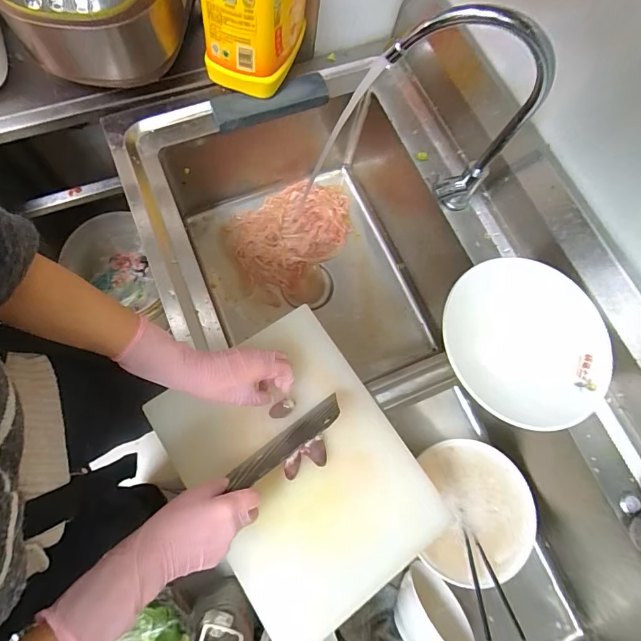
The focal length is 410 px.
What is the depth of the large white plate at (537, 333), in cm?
56.4
